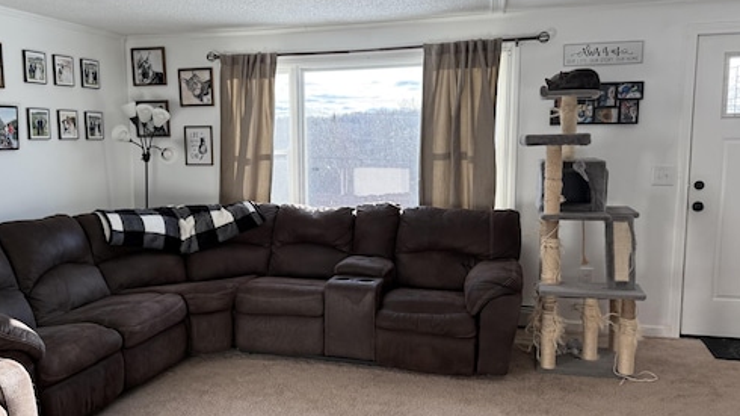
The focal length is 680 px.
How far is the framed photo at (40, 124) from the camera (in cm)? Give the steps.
Opposite edges: (38, 107), (38, 140)
Actual size: about 22.3 cm
Apparent size = 140 - 107 = 33 px
Distance from the camera = focal length * actual size / apparent size = 680 * 22.3 / 33 = 459.5 cm
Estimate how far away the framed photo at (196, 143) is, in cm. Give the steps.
Opposite edges: (198, 125), (198, 166)
Actual size: about 32.4 cm
Apparent size = 166 - 125 = 41 px
Distance from the camera = focal length * actual size / apparent size = 680 * 32.4 / 41 = 537.4 cm
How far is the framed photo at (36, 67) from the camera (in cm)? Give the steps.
Opposite edges: (35, 50), (35, 84)
Actual size: about 22.5 cm
Apparent size = 84 - 50 = 34 px
Distance from the camera = focal length * actual size / apparent size = 680 * 22.5 / 34 = 450.0 cm
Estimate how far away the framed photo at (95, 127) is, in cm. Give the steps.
Opposite edges: (92, 110), (95, 140)
Actual size: about 23.1 cm
Apparent size = sqrt((95 - 92)^2 + (140 - 110)^2) = 30 px
Distance from the camera = focal length * actual size / apparent size = 680 * 23.1 / 30 = 523.6 cm
